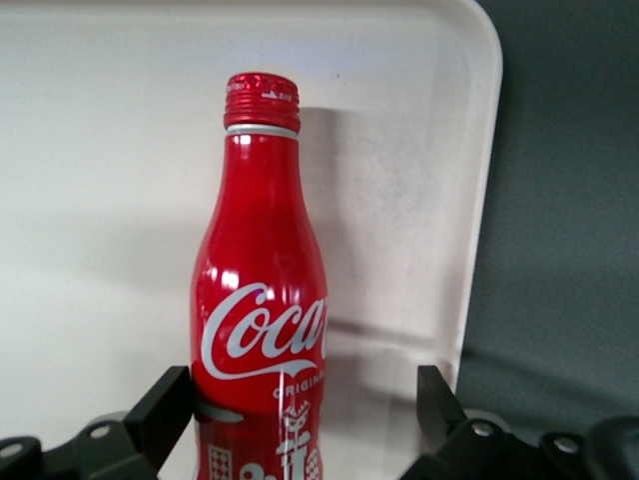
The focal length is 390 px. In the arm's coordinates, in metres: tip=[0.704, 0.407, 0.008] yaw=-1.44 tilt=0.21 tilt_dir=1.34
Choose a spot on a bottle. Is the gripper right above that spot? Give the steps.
Bottle: at (262, 330)
Going straight down, the gripper lands at: (299, 372)
Offset right in the picture ≈ -0.004 m
Offset up in the picture ≈ 0.026 m
Picture right, in the arm's axes = (cos(yaw), sin(yaw)) = (cos(-1.44), sin(-1.44)) = (0.130, -0.991)
Picture up, in the arm's axes = (-sin(yaw), cos(yaw)) = (0.991, 0.130)
Move = offset right · picture right + offset up · picture up = -0.004 · (0.130, -0.991) + 0.026 · (0.991, 0.130) = (0.025, 0.007) m
Target = tip + move = (0.704, 0.407) + (0.025, 0.007) = (0.729, 0.414) m
Length of the move = √(0.025² + 0.007²) = 0.026 m
Lined up (within 0.02 m)? 0.026 ≥ 0.02, so no
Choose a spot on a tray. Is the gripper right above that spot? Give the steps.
Tray: at (419, 180)
Going straight down, the gripper lands at: (299, 372)
Offset right in the picture ≈ 0.049 m
Offset up in the picture ≈ 0.077 m
Picture right, in the arm's axes = (cos(yaw), sin(yaw)) = (cos(-1.44), sin(-1.44)) = (0.130, -0.991)
Picture up, in the arm's axes = (-sin(yaw), cos(yaw)) = (0.991, 0.130)
Move = offset right · picture right + offset up · picture up = 0.049 · (0.130, -0.991) + 0.077 · (0.991, 0.130) = (0.083, -0.039) m
Target = tip + move = (0.704, 0.407) + (0.083, -0.039) = (0.787, 0.368) m
Length of the move = √(0.083² + (-0.039)²) = 0.092 m
Lined up (within 0.02 m)? 0.092 ≥ 0.02, so no
